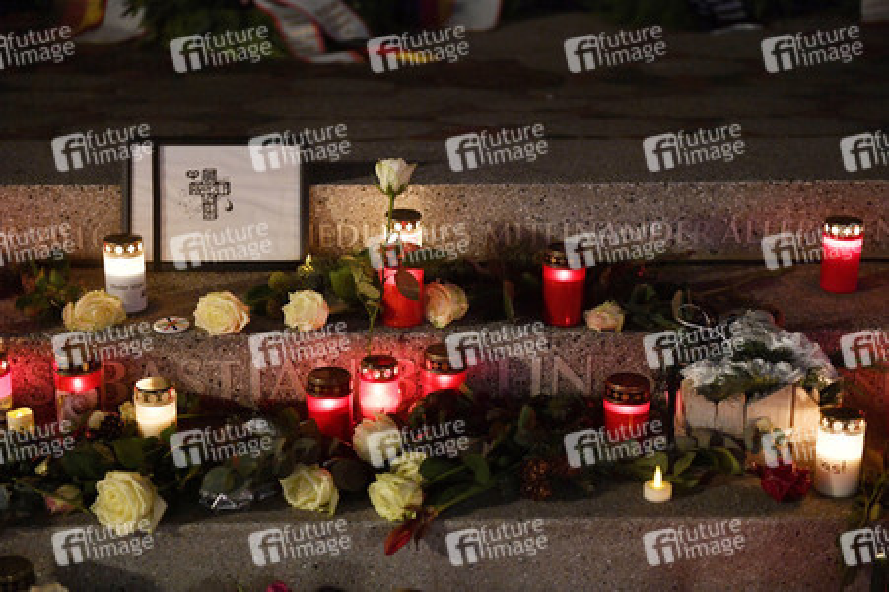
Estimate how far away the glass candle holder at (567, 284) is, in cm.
225.9
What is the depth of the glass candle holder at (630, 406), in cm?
225.4
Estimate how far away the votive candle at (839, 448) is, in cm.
215.2
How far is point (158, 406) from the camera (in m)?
2.129
